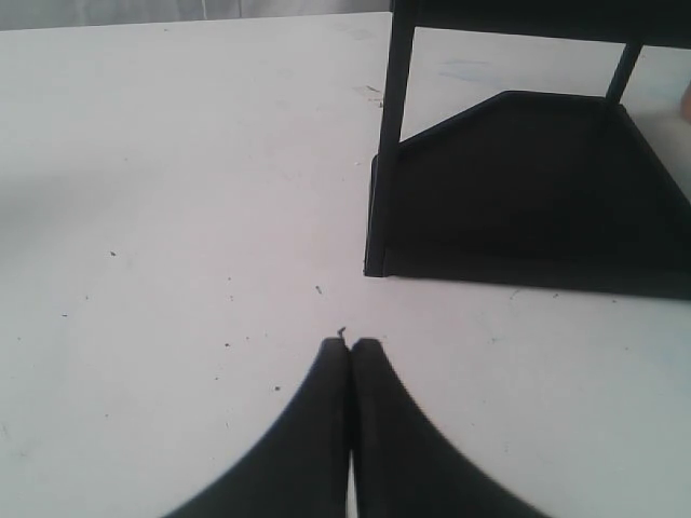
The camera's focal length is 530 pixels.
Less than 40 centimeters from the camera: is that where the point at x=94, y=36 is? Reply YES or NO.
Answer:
NO
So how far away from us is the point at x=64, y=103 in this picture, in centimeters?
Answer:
54.9 centimeters or so.
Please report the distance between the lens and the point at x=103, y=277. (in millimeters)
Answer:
I'd say 356 millimeters.
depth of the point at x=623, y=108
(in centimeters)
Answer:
Its depth is about 55.9 centimeters.
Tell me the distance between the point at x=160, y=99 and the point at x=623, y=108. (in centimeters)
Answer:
Roughly 48.5 centimeters in a straight line.
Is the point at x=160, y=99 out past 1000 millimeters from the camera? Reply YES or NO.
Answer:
NO
